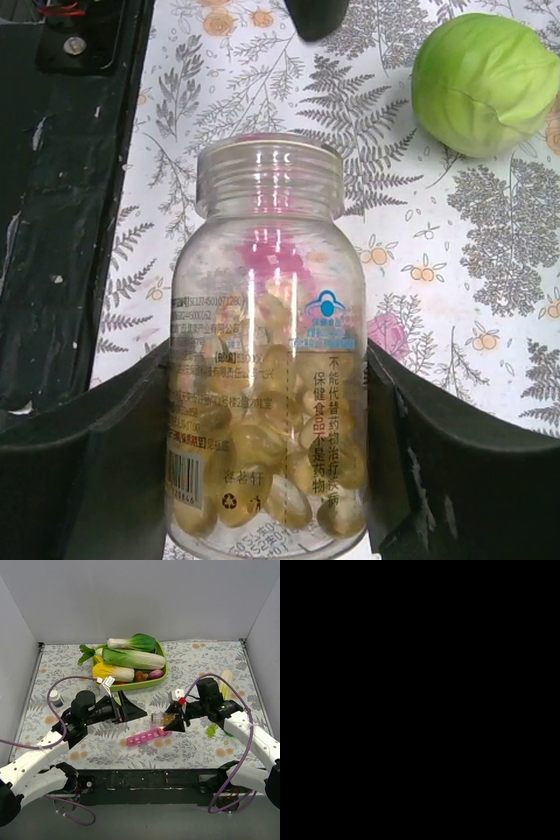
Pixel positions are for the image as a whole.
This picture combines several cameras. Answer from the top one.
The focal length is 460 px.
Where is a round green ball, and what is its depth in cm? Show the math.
Pixel: (487, 82)
Edges: (417, 52), (545, 114)
Size in the image = sqrt((545 - 417)**2 + (114 - 52)**2) = 142 px
True size ~ 9.1 cm
Depth = focal length * true size / size in the image = 460 * 9.1 / 142 = 29.5 cm
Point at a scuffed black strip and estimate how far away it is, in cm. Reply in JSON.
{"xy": [31, 233], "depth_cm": 34.5}
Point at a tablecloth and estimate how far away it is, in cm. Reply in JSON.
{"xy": [461, 269], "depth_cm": 32.8}
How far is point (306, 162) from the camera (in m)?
0.108
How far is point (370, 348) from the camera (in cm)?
12.9
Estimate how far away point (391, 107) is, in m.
0.374
